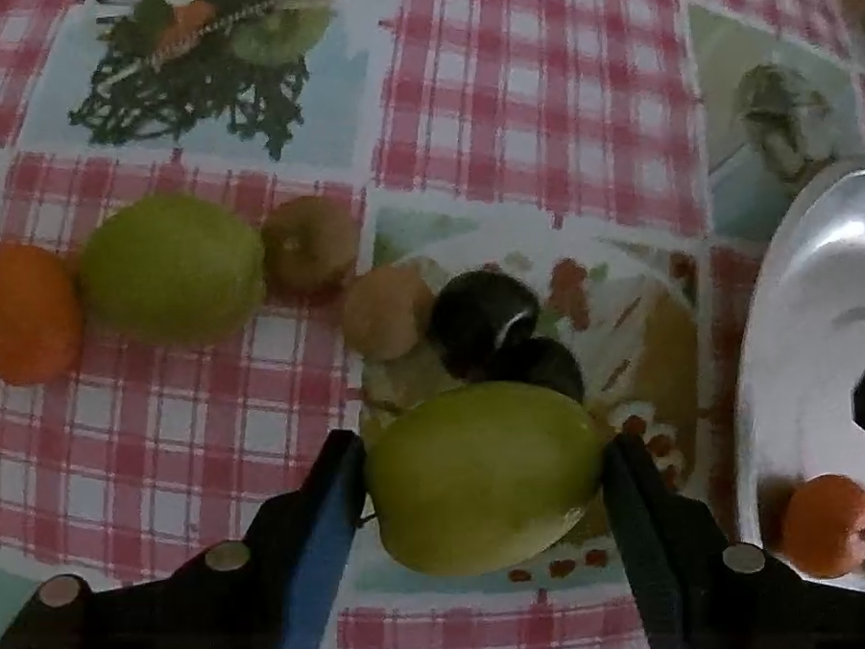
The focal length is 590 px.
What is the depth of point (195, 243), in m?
0.126
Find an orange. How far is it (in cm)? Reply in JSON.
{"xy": [27, 307], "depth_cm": 11.3}
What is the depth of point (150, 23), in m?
0.164
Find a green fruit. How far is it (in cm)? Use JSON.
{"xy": [480, 476], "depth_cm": 10.2}
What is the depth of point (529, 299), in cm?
15.8
